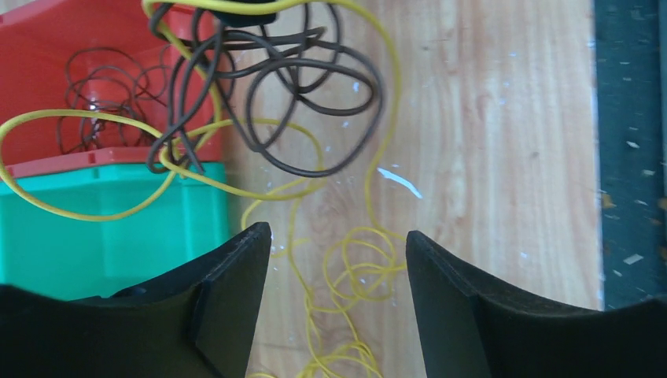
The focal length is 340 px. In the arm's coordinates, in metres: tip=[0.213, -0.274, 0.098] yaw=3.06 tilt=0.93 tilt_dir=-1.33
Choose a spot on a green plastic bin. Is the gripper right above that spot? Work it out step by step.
Green plastic bin: at (70, 259)
Going straight down, the gripper lands at: (389, 219)
Offset right in the image ≈ -0.274 m
Offset up in the image ≈ -0.046 m
Image right, in the arm's axes = (cos(yaw), sin(yaw)) = (cos(3.06), sin(3.06)) = (-0.997, 0.082)
Image up, in the arm's axes = (-sin(yaw), cos(yaw)) = (-0.082, -0.997)
Move = offset right · image right + offset up · image up = -0.274 · (-0.997, 0.082) + (-0.046) · (-0.082, -0.997) = (0.277, 0.023) m
Target = tip + move = (0.213, -0.274) + (0.277, 0.023) = (0.490, -0.251) m
Length of the move = √(0.277² + 0.023²) = 0.278 m
Lined up (within 0.02 m)? 0.278 ≥ 0.02, so no
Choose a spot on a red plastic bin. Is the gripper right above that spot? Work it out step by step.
Red plastic bin: at (52, 27)
Going straight down, the gripper lands at: (389, 219)
Offset right in the image ≈ -0.237 m
Offset up in the image ≈ 0.135 m
Image right, in the arm's axes = (cos(yaw), sin(yaw)) = (cos(3.06), sin(3.06)) = (-0.997, 0.082)
Image up, in the arm's axes = (-sin(yaw), cos(yaw)) = (-0.082, -0.997)
Move = offset right · image right + offset up · image up = -0.237 · (-0.997, 0.082) + 0.135 · (-0.082, -0.997) = (0.225, -0.154) m
Target = tip + move = (0.213, -0.274) + (0.225, -0.154) = (0.438, -0.428) m
Length of the move = √(0.225² + (-0.154)²) = 0.273 m
Lined up (within 0.02 m)? 0.273 ≥ 0.02, so no
